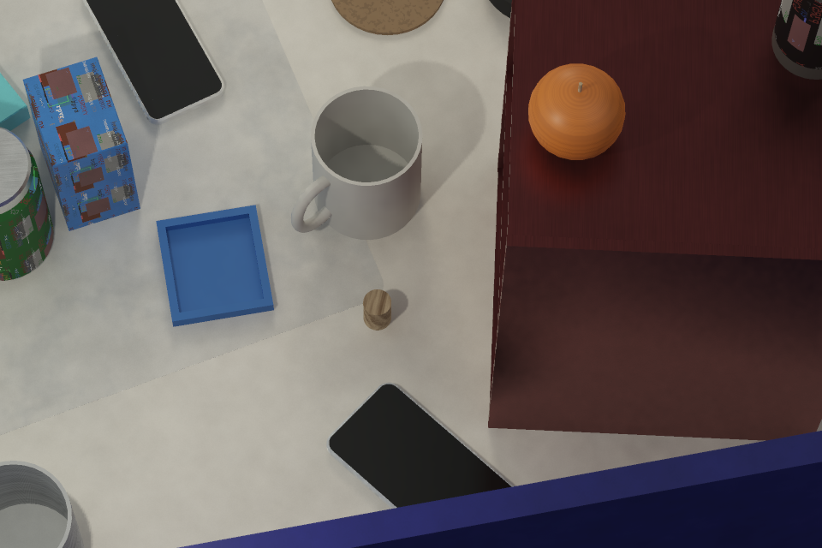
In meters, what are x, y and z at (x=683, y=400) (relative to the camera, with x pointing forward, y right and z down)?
(2.016, 0.208, 0.096)

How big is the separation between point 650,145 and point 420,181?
37.0 centimetres

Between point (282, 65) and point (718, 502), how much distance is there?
70.1 cm

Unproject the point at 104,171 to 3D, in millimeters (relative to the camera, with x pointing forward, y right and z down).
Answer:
(2083, -242, -81)

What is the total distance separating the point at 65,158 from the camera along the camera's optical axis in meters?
2.048

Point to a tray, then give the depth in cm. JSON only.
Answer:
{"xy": [214, 265], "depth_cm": 214.1}

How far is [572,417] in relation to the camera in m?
2.060

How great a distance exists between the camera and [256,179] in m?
2.176

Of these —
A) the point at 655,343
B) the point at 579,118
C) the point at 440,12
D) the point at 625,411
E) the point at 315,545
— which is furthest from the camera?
the point at 440,12

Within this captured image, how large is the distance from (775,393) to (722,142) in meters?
0.267

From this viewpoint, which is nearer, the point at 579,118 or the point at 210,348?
the point at 579,118

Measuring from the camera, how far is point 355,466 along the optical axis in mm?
2067

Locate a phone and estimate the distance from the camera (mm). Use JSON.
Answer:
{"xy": [408, 452], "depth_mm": 2072}

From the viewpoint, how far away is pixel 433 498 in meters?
2.056

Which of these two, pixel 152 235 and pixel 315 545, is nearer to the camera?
pixel 315 545

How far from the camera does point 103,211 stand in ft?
7.031

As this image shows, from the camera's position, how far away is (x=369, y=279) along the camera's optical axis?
2.140 m

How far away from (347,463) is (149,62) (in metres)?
0.393

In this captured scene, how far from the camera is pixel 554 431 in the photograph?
208.9cm
